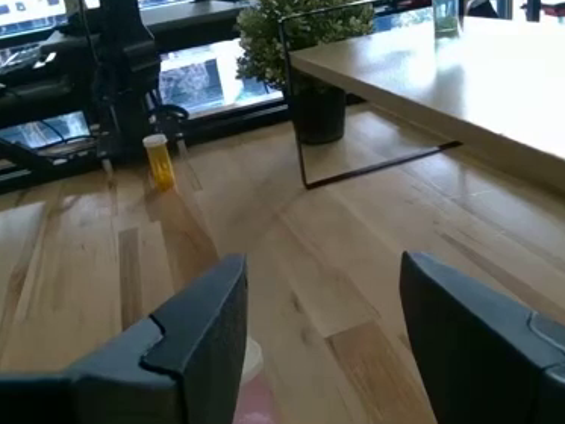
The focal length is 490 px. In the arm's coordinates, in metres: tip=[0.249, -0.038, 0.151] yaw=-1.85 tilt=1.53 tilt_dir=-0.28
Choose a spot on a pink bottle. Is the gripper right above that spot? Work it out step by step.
Pink bottle: pixel (250, 414)
Going straight down, the gripper lands: below the image
Offset right in the image ~ -0.056 m
Offset up in the image ~ 0.116 m
Image right, in the arm's axes = (cos(yaw), sin(yaw)) = (cos(-1.85), sin(-1.85)) = (-0.276, -0.961)
Image up, in the arm's axes = (-sin(yaw), cos(yaw)) = (0.961, -0.276)
Move = offset right * image right + offset up * image up = -0.056 * (-0.276, -0.961) + 0.116 * (0.961, -0.276) = (0.127, 0.022) m
Target = tip + move = (0.249, -0.038) + (0.127, 0.022) = (0.376, -0.016) m
Length of the move = sqrt(0.127**2 + 0.022**2) = 0.129 m
Lined up (within 0.02 m)? 0.129 >= 0.02, so no
